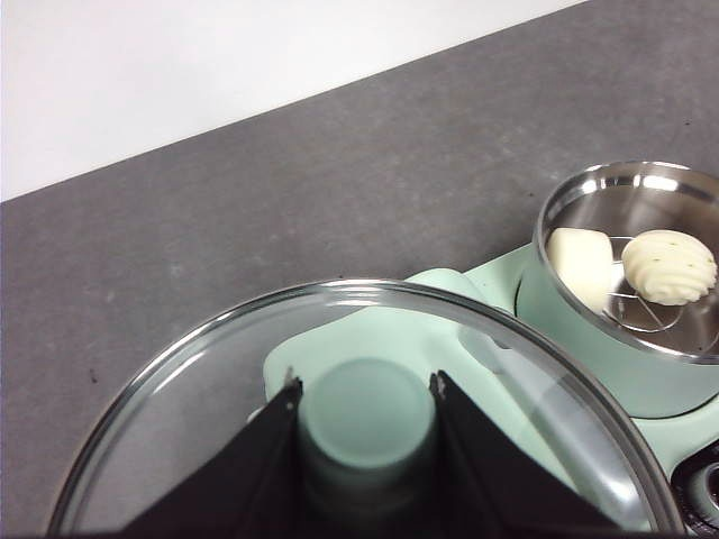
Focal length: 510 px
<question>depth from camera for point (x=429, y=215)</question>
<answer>534 millimetres.</answer>
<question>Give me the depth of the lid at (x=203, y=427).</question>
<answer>160 millimetres.</answer>
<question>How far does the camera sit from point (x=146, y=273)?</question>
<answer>507 millimetres.</answer>
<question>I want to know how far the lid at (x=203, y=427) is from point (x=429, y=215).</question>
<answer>406 millimetres.</answer>
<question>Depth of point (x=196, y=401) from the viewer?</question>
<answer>162 millimetres.</answer>
